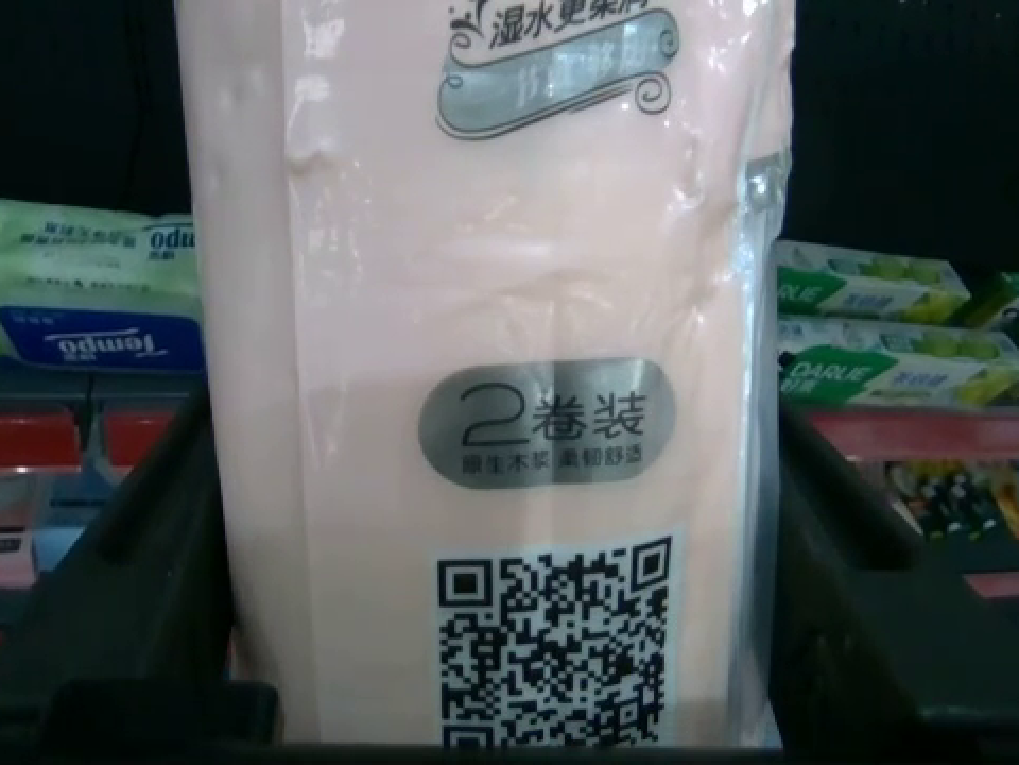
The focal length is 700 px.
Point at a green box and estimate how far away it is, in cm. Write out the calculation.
Pixel: (854, 362)
Endpoints: (904, 404), (905, 325)
Apparent size = sqrt((905 - 904)**2 + (404 - 325)**2) = 79 px
Real size ~ 5.9 cm
Depth = focal length * real size / apparent size = 700 * 5.9 / 79 = 52.3 cm
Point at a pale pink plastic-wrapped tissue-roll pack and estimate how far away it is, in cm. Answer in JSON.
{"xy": [491, 279], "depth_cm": 7.5}
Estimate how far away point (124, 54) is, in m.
0.517
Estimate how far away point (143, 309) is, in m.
0.347
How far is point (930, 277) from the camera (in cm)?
54.4
